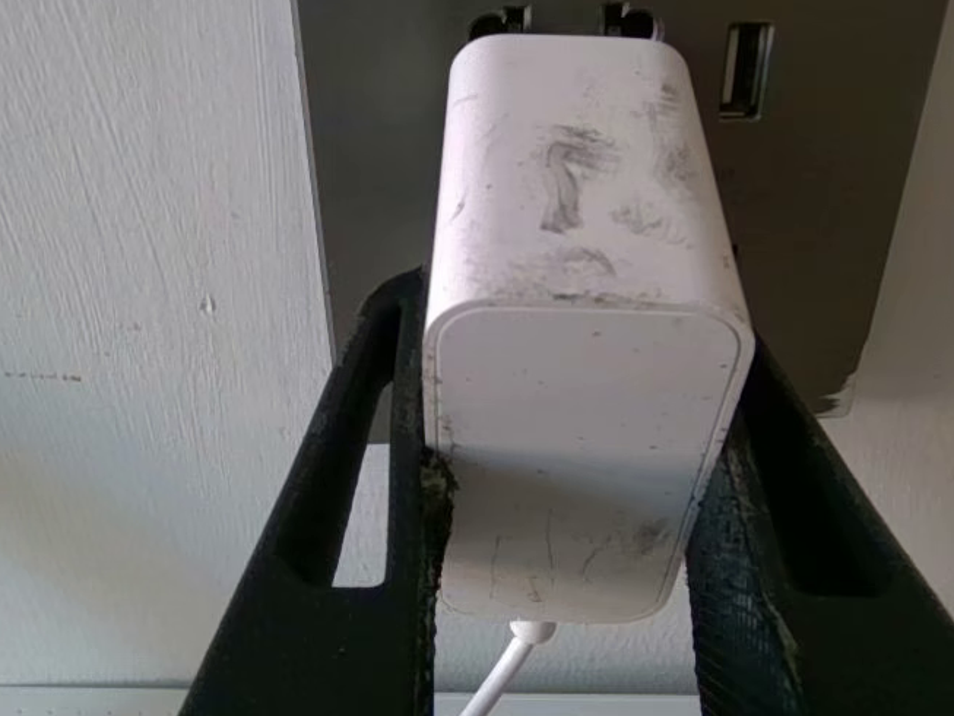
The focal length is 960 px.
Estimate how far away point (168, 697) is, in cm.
19.7
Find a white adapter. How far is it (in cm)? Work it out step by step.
Location: (586, 345)
Edges: (425, 323), (751, 335)
Apparent span = sqrt((751 - 425)**2 + (335 - 323)**2) = 326 px
Real span ~ 3.0 cm
Distance from the camera = focal length * real span / apparent span = 960 * 3.0 / 326 = 8.8 cm
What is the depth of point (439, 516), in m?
0.103
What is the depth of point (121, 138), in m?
0.138
